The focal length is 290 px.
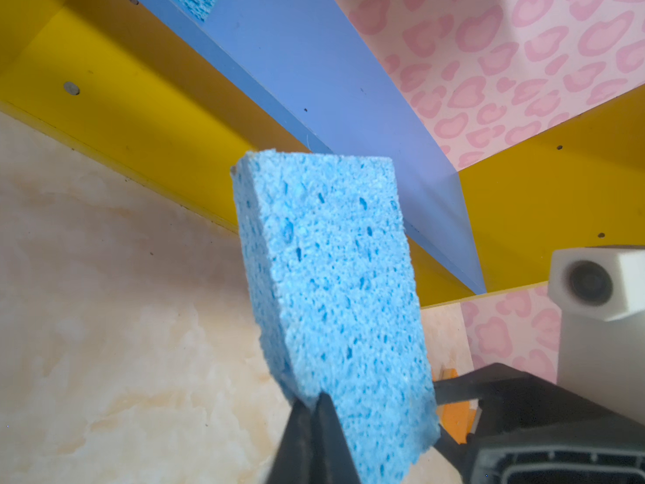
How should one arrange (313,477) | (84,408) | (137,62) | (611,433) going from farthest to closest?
(137,62) > (84,408) > (611,433) > (313,477)

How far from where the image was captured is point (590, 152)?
375mm

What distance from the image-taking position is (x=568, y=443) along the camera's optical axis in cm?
11.3

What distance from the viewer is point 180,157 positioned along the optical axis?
263 millimetres

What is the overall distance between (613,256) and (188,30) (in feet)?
0.746

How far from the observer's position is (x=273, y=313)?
0.284ft

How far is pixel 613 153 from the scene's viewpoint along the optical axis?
360 mm

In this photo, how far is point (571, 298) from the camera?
0.520 ft

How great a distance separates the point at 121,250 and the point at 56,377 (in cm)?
8.5

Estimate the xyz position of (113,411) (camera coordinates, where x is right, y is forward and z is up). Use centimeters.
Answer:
(-13.6, 18.4, -10.3)

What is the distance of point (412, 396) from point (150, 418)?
18.2cm

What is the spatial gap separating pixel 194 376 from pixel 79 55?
253 mm

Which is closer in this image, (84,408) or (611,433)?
(611,433)

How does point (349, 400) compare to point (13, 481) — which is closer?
point (349, 400)

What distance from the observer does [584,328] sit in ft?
0.524

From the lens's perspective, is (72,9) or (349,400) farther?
(72,9)

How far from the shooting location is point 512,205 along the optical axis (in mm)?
414

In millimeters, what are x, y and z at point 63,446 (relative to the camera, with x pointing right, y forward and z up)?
(-150, 163, -111)

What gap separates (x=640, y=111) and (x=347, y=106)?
37.0 cm

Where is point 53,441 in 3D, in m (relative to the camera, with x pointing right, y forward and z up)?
(-0.154, 0.160, -0.107)

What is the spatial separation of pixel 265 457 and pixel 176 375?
0.105 m

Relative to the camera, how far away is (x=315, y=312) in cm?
9.2

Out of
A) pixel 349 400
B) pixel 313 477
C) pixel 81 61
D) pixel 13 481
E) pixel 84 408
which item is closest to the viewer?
pixel 313 477
